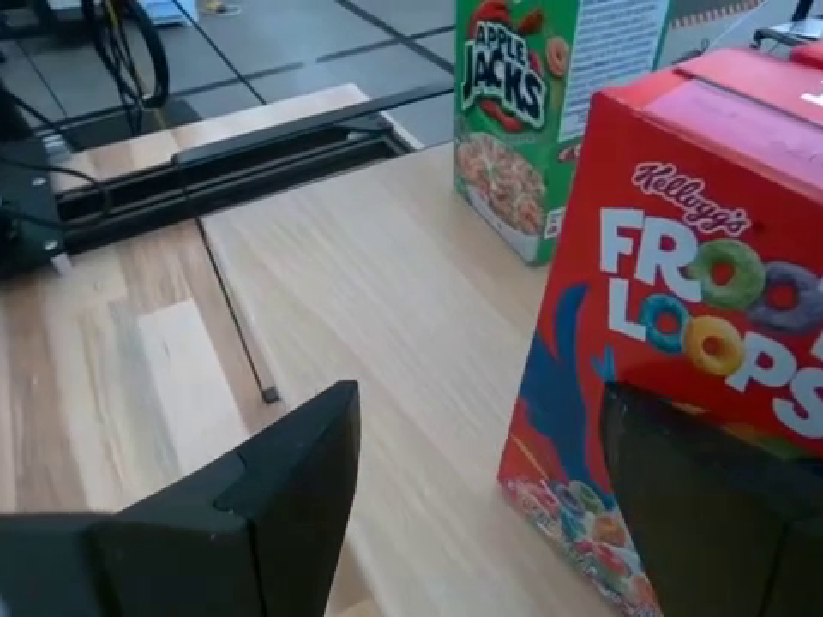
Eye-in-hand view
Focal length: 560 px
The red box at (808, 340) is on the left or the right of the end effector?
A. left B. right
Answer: B. right
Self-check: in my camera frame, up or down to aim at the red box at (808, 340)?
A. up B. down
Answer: A. up
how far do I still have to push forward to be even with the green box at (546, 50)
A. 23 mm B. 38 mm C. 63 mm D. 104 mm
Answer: D. 104 mm
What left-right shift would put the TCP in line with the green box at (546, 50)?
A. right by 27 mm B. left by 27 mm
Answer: A. right by 27 mm
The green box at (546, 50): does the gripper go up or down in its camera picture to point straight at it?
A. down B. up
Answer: B. up
